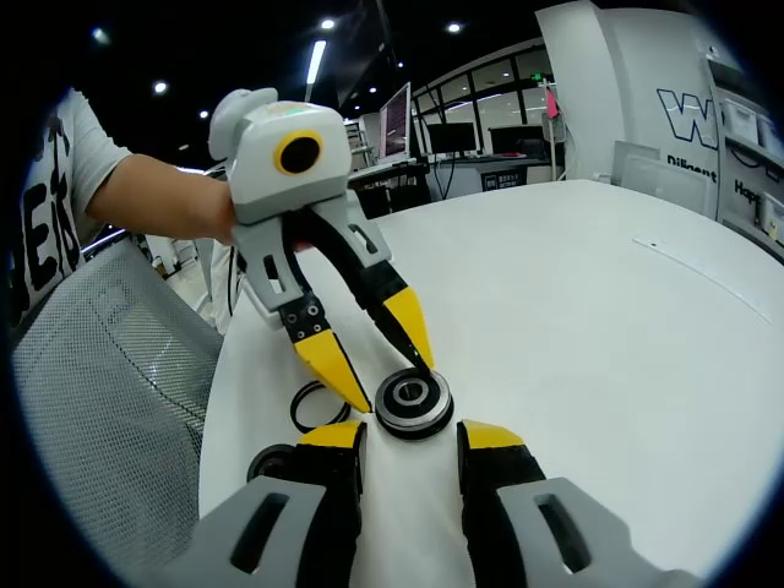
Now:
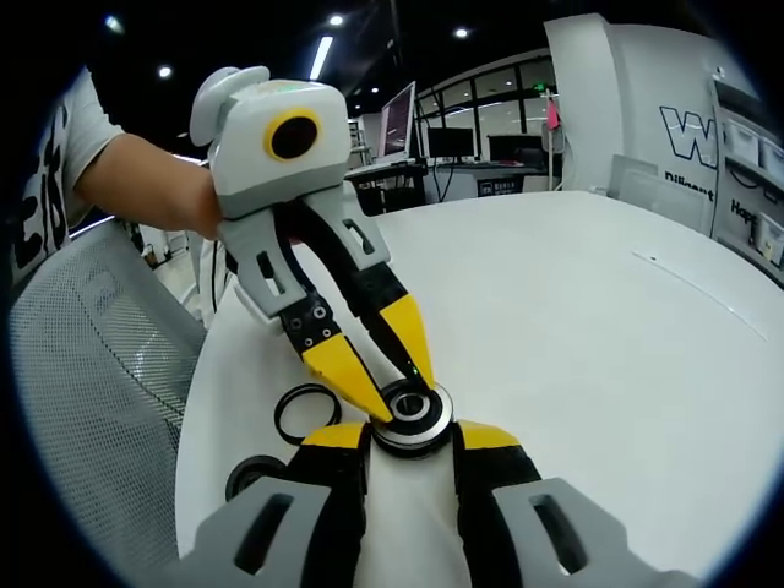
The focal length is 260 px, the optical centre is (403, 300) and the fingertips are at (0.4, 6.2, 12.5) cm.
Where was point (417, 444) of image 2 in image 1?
[417, 425]
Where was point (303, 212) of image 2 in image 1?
[311, 219]
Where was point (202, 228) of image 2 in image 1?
[220, 234]
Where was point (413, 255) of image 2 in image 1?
[416, 252]
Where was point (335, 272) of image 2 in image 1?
[343, 271]
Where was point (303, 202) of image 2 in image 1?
[311, 210]
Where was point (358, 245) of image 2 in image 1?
[362, 246]
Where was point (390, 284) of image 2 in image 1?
[392, 279]
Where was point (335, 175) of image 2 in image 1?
[338, 186]
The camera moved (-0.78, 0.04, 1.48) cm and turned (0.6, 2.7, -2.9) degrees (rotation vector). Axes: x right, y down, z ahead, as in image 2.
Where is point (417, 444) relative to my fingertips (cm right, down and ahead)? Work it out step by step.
Same point in image 1: (417, 425)
Lens distortion: large, but it mostly cancels out here
With the camera's turn undone = (417, 425) rotated by (-0.6, -2.7, 2.9) degrees = (398, 429)
Disparity in x = 398 − 417 = -19 px
Pixels from centre = 398 − 403 = -5 px
Depth = (focal length × move right − pixels from centre × move ahead) ÷ disparity = (260 × (-0.78) − (-5) × 1.48) ÷ (-19) = (-202.8 − (-7.4)) ÷ (-19) = -195.4 ÷ (-19) = 10.3 cm
Right of the camera ≈ 0.6 cm
Down from the camera ≈ 6.4 cm
Offset = (right, down, depth) − fingertips = (0.6, 6.4, 10.3) − (0.4, 6.2, 12.5) = (0.2, 0.2, -2.2) cm
Between the fingers? yes
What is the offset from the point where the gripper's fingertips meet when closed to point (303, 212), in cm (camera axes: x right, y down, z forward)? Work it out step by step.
Same point in image 1: (311, 219)
Lens distortion: small
With the camera's turn undone = (311, 219) rotated by (-0.6, -2.7, 2.9) degrees = (302, 216)
Disparity in y = 216 − 212 = 4 px, too small to triangulate
Estimated depth ≈ 14.3 cm
Right of the camera ≈ -6.1 cm
Down from the camera ≈ -5.3 cm
Offset = (right, down, depth) − fingertips = (-6.1, -5.3, 14.3) − (0.4, 6.2, 12.5) = (-6.5, -11.5, 1.8) cm
Between the fingers? no
